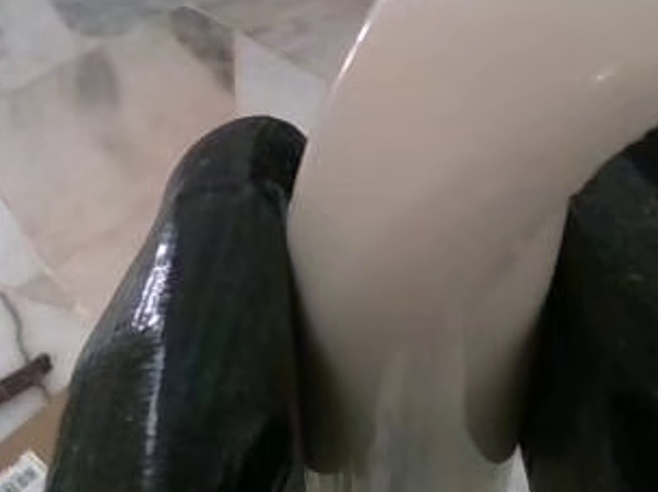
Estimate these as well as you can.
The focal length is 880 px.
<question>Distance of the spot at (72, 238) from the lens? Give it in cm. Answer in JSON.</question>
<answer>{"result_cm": 103}</answer>
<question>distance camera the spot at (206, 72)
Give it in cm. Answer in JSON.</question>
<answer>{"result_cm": 124}</answer>
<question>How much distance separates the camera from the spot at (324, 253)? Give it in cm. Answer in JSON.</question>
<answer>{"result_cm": 7}</answer>
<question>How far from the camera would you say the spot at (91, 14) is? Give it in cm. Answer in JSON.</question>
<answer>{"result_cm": 133}</answer>
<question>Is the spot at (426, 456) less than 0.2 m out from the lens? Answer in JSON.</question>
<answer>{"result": true}</answer>
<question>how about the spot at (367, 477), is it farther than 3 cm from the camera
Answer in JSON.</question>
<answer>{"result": true}</answer>
